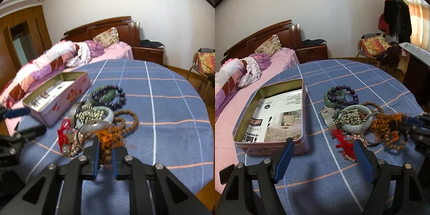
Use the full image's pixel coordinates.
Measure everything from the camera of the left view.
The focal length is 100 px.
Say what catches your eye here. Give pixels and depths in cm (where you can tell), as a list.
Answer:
- wooden bead string (105,157)
- blue checked tablecloth (165,115): 18.5 cm
- orange tassel (110,137): 10.5 cm

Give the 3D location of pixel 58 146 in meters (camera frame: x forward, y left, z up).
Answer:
(0.170, 0.095, -0.074)

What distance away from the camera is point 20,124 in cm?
22.9

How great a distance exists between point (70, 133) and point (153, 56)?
1710 mm

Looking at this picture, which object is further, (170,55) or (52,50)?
(170,55)

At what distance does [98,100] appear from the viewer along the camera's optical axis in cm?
22.6

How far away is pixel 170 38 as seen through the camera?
127.2 cm

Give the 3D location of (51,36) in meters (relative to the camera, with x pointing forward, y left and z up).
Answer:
(2.279, 1.745, 2.311)

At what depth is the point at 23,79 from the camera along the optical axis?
71.6 centimetres

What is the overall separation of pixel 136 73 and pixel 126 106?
17.4cm

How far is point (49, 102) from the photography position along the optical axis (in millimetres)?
200

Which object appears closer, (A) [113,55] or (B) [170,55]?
(A) [113,55]

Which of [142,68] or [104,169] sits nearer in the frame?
[104,169]

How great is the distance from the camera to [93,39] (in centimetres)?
166.3

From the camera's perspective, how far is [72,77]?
0.357 meters

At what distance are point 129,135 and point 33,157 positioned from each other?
0.622ft

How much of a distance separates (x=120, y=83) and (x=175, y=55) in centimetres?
197.2

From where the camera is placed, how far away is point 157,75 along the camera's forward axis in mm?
312
